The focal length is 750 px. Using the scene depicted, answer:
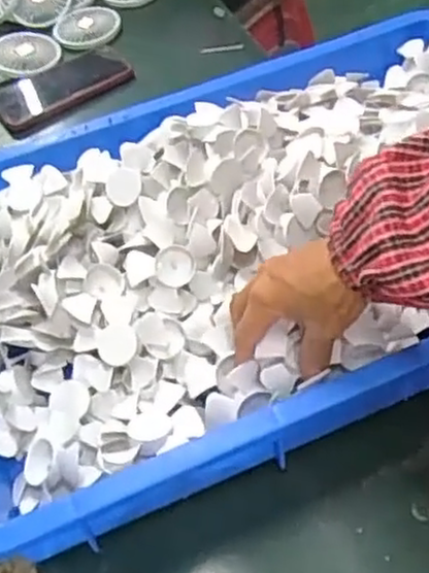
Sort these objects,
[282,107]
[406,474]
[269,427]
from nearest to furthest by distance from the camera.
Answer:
[269,427]
[406,474]
[282,107]

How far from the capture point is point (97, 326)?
57.9 centimetres

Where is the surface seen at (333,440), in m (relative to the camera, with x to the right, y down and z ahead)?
(0.087, 0.111, 0.563)

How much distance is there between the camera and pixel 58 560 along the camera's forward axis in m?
0.53

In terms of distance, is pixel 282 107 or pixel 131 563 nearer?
pixel 131 563

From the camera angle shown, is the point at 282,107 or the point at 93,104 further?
the point at 93,104

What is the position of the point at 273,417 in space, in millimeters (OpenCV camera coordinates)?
(38, 84, 496)

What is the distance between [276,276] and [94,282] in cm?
18.4

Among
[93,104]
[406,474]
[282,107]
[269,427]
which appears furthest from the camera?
[93,104]

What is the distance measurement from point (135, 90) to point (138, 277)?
36.9 cm

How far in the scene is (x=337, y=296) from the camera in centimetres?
45.4

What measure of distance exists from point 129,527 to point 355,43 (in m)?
0.52

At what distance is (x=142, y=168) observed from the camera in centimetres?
61.9

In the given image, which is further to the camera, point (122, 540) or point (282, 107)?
point (282, 107)

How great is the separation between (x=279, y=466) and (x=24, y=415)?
18.9 cm

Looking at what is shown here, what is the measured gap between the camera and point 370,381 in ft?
1.66

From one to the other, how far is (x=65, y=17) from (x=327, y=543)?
2.391 ft

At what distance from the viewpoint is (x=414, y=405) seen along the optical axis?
569 mm

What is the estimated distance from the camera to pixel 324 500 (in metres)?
0.54

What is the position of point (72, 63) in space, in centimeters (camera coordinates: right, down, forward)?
(-17.5, -27.5, 89.8)

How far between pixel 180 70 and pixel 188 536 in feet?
1.88

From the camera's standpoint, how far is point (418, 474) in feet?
1.78

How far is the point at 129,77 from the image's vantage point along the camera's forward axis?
0.87 m
